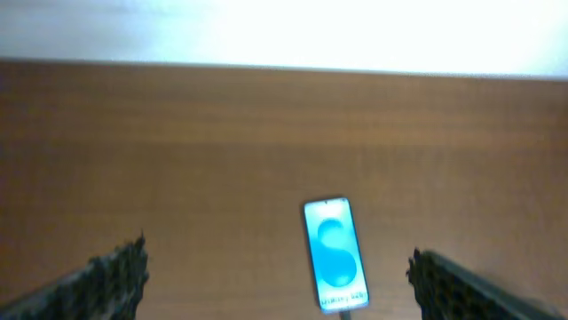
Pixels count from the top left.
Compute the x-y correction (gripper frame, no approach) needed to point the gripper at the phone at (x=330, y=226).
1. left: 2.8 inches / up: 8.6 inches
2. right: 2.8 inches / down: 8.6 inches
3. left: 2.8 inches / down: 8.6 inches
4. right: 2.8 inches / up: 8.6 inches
2
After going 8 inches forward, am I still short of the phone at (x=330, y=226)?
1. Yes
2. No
1
